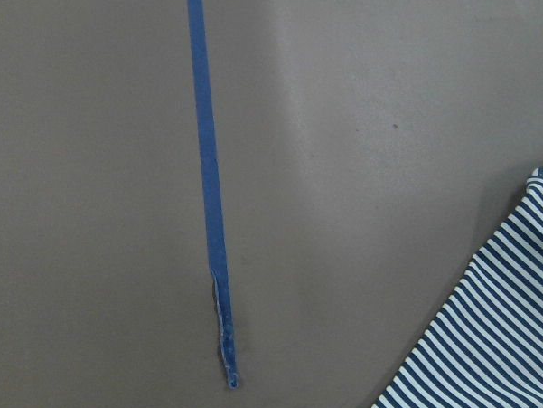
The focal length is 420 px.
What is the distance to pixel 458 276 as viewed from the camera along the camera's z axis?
0.248m

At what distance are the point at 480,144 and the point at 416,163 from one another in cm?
4.9

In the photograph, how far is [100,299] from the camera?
0.220 meters

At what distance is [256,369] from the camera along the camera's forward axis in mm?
219

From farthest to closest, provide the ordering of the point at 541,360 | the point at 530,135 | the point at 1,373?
the point at 530,135, the point at 541,360, the point at 1,373

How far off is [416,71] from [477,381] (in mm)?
197

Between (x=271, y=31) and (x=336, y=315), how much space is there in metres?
0.190

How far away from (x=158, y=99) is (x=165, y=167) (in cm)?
4.6

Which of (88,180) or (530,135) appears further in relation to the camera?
(530,135)

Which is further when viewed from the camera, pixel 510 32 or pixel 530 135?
pixel 510 32

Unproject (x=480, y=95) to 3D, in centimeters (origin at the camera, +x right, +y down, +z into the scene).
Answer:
(14.4, -7.5, 28.9)

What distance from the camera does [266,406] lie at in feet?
0.702

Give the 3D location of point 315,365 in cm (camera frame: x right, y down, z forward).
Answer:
(2.4, 8.6, 22.3)

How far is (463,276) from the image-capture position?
0.245m

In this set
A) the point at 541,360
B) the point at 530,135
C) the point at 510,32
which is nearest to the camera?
the point at 541,360

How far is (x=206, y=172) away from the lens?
0.249 m

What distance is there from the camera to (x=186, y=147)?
9.94 inches

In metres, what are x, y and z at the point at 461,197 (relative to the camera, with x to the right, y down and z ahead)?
(0.119, -0.004, 0.264)

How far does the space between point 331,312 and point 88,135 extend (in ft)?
0.571

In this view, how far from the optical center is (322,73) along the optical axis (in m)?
0.280

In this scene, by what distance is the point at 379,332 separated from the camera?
0.233m

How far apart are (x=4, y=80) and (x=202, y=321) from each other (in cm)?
18.8

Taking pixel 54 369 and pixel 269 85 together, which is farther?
pixel 269 85
